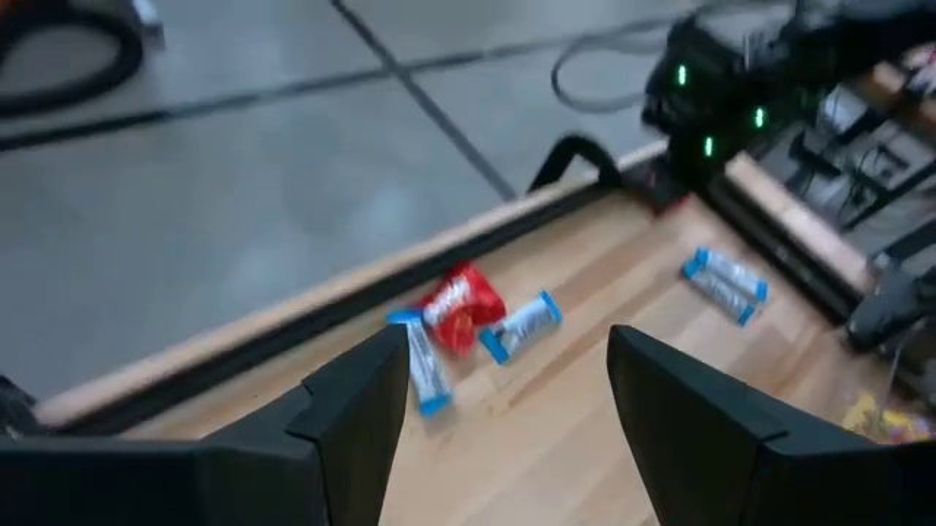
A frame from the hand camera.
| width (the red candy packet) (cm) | 7 |
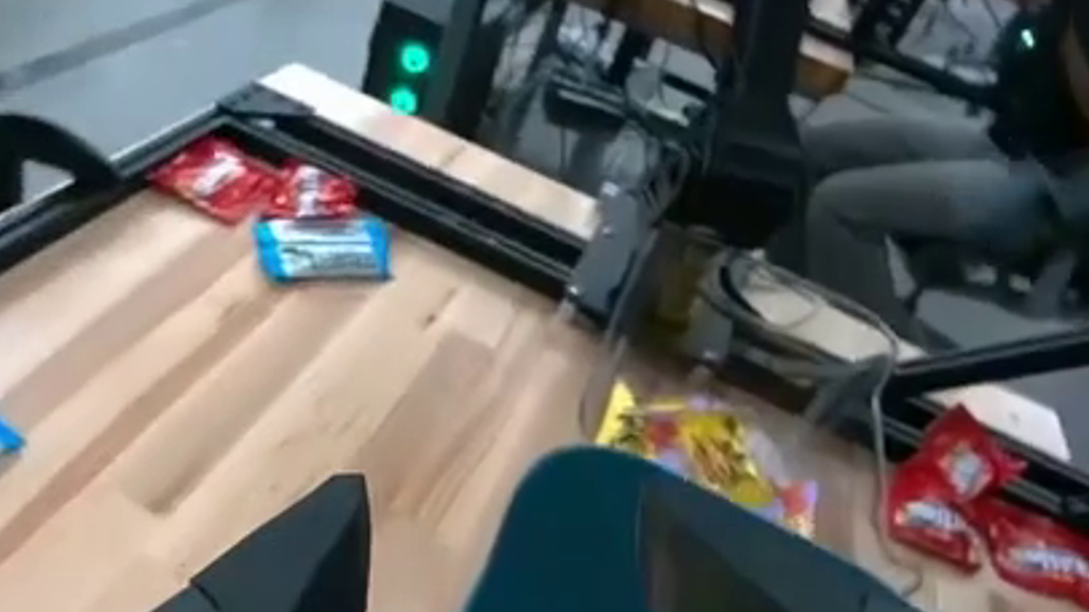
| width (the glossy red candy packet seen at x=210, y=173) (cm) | 7 |
